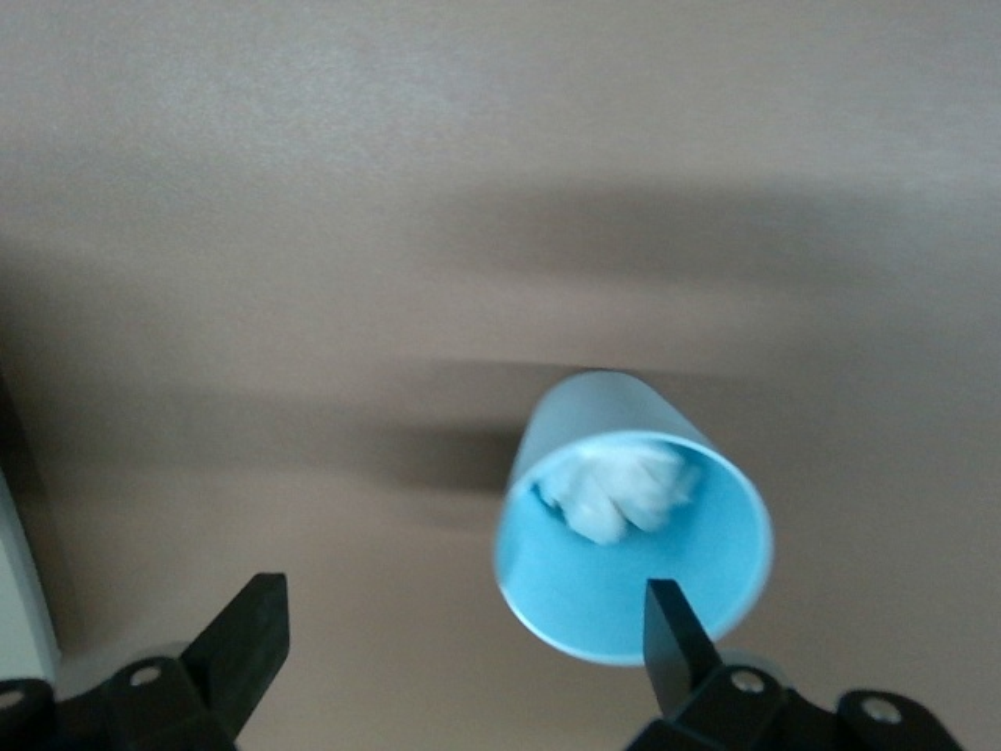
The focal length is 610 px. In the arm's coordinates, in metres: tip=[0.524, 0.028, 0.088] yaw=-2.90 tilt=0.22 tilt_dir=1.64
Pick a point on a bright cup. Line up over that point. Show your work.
Bright cup: at (574, 590)
Going straight down, the gripper lands at: (488, 465)
Error right in the image ≈ 0.031 m
Error up in the image ≈ -0.020 m
Image right, in the arm's axes = (cos(yaw), sin(yaw)) = (cos(-2.90), sin(-2.90)) = (-0.971, -0.239)
Image up, in the arm's axes = (-sin(yaw), cos(yaw)) = (0.239, -0.971)
Move = error right * image right + error up * image up = 0.031 * (-0.971, -0.239) + (-0.020) * (0.239, -0.971) = (-0.035, 0.012) m
Target = tip + move = (0.524, 0.028) + (-0.035, 0.012) = (0.489, 0.040) m
Length of the move = sqrt((-0.035)^2 + 0.012^2) = 0.037 m
Lined up before moving (within 0.02 m)? 0.037 >= 0.02, so no
